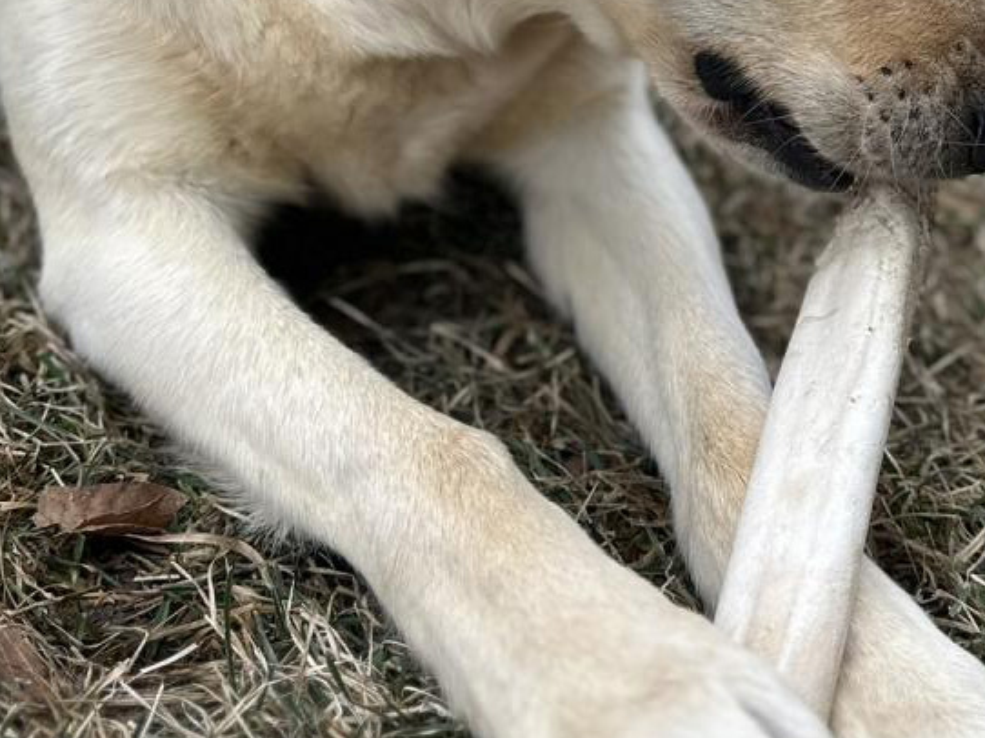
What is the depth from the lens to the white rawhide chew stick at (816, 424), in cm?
56.4
